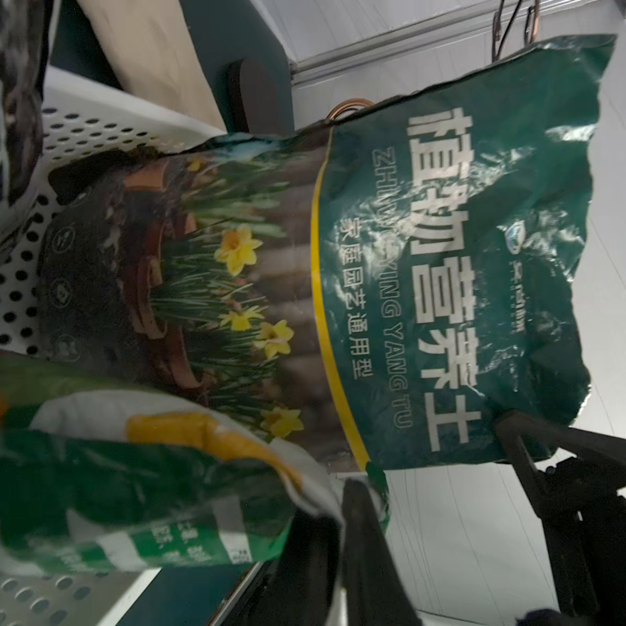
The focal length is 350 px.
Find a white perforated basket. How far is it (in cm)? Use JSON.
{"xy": [97, 118], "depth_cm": 18.6}
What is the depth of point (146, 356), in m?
0.185
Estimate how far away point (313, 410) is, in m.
0.191
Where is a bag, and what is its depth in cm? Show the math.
Position in the image: (327, 279)
Endpoints: (309, 127), (410, 467)
Size in the image = √((410 - 309)² + (467 - 127)²) = 355 px
True size ≈ 18.8 cm
Distance = focal length · true size / size in the image = 350 · 18.8 / 355 = 18.5 cm
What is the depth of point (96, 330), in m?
0.191
